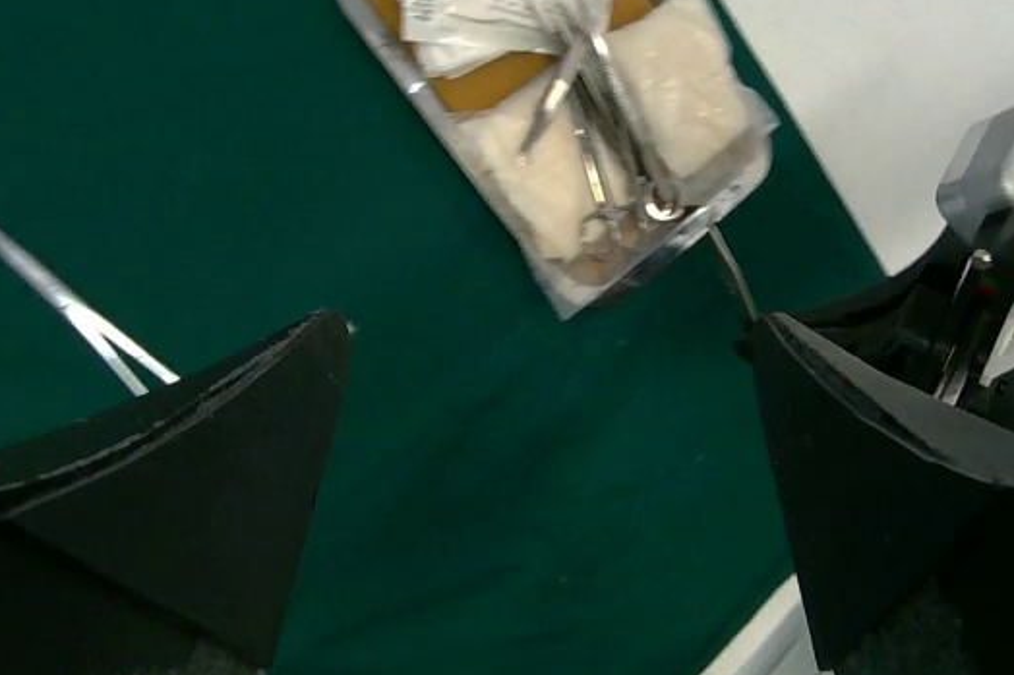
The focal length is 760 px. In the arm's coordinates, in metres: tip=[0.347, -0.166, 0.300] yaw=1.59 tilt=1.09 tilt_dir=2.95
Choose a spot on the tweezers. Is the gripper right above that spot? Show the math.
Tweezers: pixel (89, 323)
Spot straight below the gripper: (383, 347)
Error right in the image ≈ -0.137 m
Error up in the image ≈ 0.009 m
Image right, in the arm's axes = (cos(yaw), sin(yaw)) = (cos(1.59), sin(1.59)) = (-0.019, 1.000)
Image up, in the arm's axes = (-sin(yaw), cos(yaw)) = (-1.000, -0.019)
Move = error right * image right + error up * image up = -0.137 * (-0.019, 1.000) + 0.009 * (-1.000, -0.019) = (-0.006, -0.137) m
Target = tip + move = (0.347, -0.166) + (-0.006, -0.137) = (0.341, -0.303) m
Distance to move = sqrt((-0.006)^2 + (-0.137)^2) = 0.137 m
Lined up (within 0.02 m)? 0.137 >= 0.02, so no
